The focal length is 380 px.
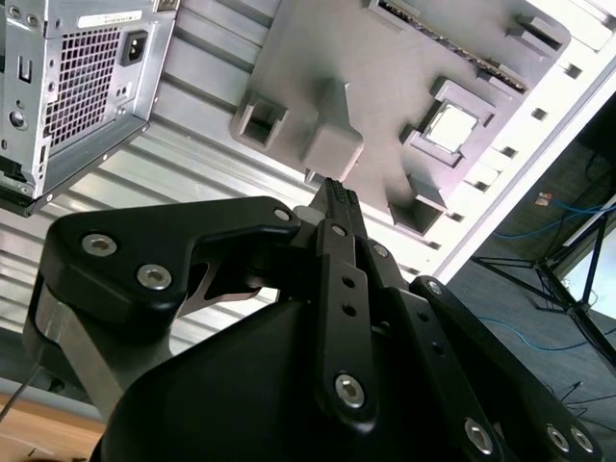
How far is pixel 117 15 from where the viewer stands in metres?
0.213

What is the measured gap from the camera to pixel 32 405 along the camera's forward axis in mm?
838

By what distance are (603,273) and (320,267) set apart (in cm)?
158.5

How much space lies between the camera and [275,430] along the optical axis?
0.059 metres

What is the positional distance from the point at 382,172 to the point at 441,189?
6.1 centimetres

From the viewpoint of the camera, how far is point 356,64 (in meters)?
0.317

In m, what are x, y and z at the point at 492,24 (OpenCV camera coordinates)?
(0.146, -0.161, 0.297)

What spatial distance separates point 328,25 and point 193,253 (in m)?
0.276

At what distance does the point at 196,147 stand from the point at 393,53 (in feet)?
0.649

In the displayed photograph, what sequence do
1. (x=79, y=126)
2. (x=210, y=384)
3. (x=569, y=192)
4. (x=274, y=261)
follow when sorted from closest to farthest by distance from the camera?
(x=210, y=384), (x=274, y=261), (x=79, y=126), (x=569, y=192)

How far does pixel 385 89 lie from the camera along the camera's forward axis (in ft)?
1.068

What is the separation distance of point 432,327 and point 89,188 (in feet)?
1.336

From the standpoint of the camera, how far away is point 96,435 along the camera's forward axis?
84.9 centimetres

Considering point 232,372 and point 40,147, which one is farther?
point 40,147

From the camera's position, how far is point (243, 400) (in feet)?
0.201

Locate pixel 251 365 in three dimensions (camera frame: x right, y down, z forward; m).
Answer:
(-0.010, 0.025, 0.068)

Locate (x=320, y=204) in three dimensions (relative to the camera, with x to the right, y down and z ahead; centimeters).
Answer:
(0.6, -1.0, 15.4)

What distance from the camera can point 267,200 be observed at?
0.388 feet

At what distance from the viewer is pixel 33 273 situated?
46.1 cm

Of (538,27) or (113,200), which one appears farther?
(113,200)

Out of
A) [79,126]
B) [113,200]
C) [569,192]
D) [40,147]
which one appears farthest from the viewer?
[569,192]

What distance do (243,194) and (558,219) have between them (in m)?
1.379

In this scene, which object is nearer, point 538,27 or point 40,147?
point 40,147
